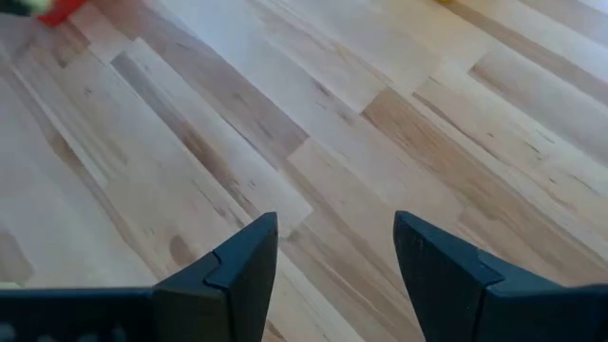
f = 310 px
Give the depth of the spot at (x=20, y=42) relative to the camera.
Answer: Around 0.367 metres.
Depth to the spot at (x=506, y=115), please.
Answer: Around 0.258 metres.
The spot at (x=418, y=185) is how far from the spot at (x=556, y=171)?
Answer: Around 0.106 metres.
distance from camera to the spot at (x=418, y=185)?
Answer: Around 0.254 metres.
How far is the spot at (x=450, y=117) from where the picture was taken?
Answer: Around 0.265 metres.
